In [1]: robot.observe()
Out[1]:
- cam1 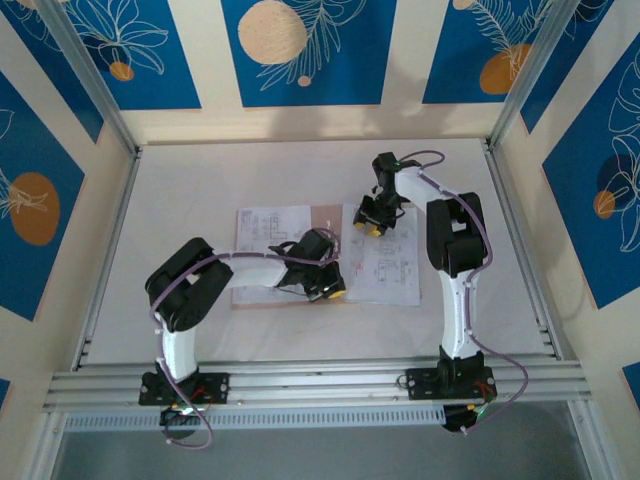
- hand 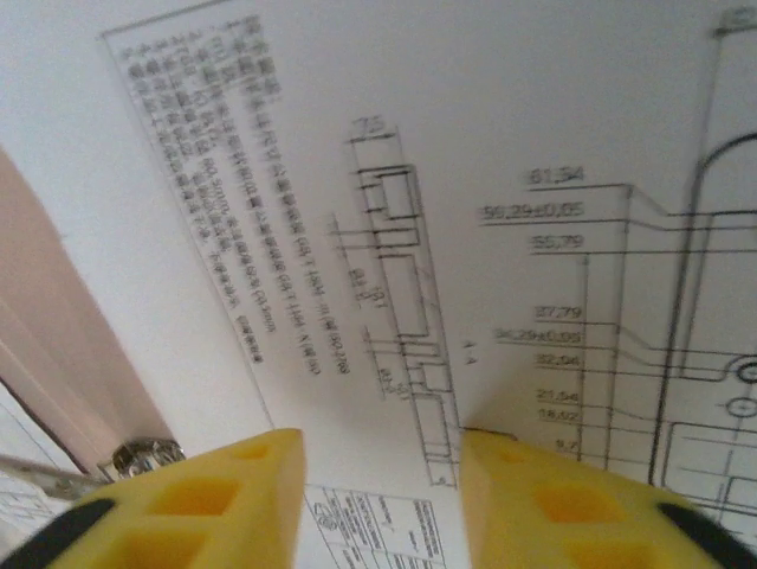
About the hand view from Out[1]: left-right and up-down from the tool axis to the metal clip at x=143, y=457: Left 0.073 m; down 0.039 m.
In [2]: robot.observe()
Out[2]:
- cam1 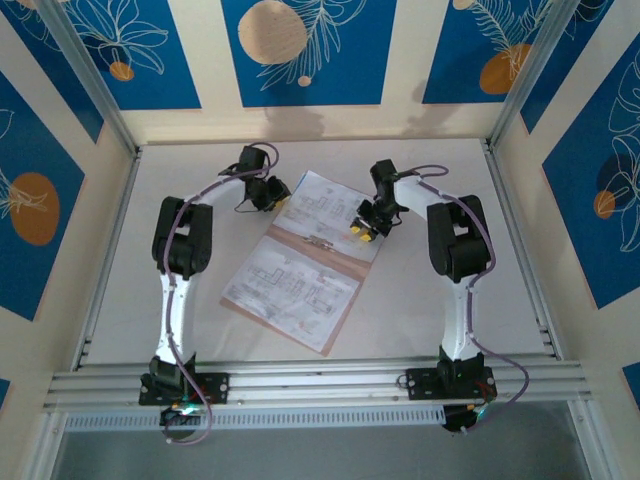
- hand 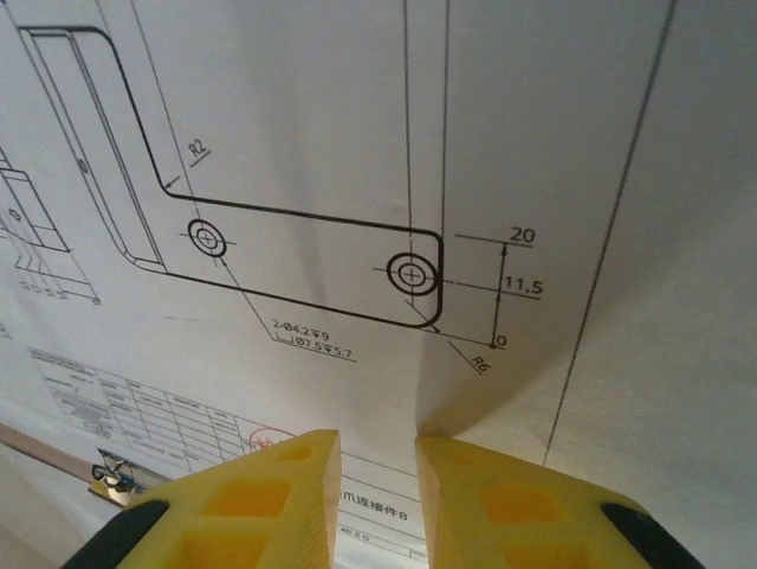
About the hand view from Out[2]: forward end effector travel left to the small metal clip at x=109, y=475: 0.052 m.
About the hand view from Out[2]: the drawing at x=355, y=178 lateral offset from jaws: Left 0.004 m.
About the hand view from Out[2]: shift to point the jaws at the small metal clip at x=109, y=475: Left 0.102 m; down 0.069 m.
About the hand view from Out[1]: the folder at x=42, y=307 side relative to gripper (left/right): Left.
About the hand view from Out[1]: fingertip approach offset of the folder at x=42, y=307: 0.032 m.
